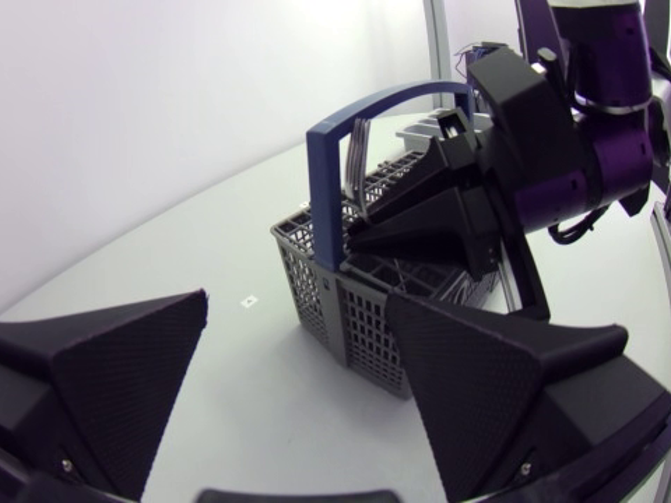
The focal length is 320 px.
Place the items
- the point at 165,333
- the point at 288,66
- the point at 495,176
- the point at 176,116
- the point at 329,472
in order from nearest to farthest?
1. the point at 165,333
2. the point at 495,176
3. the point at 329,472
4. the point at 176,116
5. the point at 288,66

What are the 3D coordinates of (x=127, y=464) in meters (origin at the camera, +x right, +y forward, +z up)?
(-0.047, 0.051, -0.053)

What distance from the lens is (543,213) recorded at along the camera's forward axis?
0.132m

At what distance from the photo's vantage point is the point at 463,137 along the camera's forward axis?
175 mm

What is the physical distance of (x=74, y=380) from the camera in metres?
0.039

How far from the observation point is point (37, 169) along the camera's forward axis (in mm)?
364

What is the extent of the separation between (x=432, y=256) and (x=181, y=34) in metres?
0.669

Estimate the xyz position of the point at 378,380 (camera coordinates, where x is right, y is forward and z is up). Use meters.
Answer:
(0.038, 0.251, -0.109)

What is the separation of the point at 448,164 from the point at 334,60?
0.873m

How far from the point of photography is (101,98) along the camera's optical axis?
1.384 ft

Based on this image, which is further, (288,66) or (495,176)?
(288,66)

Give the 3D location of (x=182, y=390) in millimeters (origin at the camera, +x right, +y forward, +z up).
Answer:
(-144, 262, -139)

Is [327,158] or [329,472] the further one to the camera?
[329,472]

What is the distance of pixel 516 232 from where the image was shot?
0.439 ft

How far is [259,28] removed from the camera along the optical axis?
24.68 inches

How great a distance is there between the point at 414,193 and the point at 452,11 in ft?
6.486

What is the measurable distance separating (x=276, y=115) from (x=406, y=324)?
30.86 inches

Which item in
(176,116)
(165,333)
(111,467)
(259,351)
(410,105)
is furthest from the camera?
(410,105)

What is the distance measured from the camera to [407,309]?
0.313ft

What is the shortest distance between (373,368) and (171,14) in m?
0.719

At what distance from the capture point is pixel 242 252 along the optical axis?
44.3 centimetres

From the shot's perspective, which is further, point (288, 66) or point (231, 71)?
point (288, 66)

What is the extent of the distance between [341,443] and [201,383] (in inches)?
5.71
